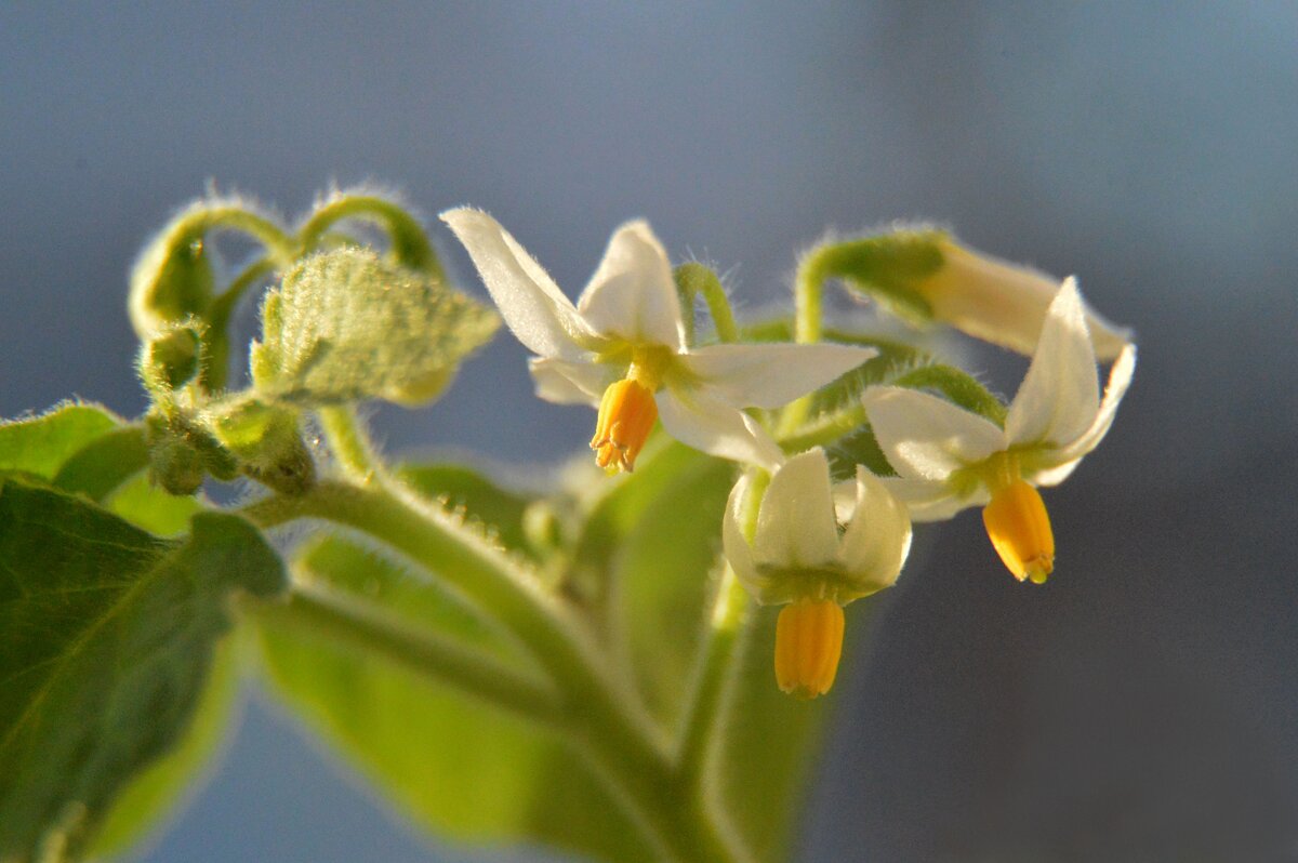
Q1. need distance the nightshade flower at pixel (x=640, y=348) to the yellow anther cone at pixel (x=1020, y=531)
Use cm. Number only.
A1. 1

